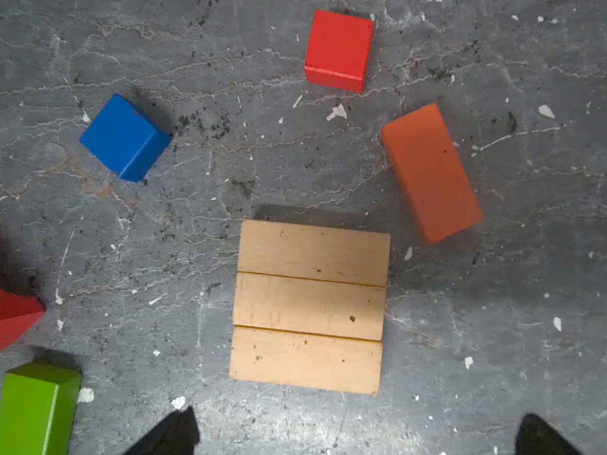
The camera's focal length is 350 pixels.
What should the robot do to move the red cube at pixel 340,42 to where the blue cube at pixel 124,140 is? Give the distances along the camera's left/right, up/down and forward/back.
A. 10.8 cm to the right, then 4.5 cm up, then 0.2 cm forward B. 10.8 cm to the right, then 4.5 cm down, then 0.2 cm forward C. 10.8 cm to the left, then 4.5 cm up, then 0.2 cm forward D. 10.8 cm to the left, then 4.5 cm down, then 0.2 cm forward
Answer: D
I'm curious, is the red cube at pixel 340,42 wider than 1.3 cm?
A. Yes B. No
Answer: A
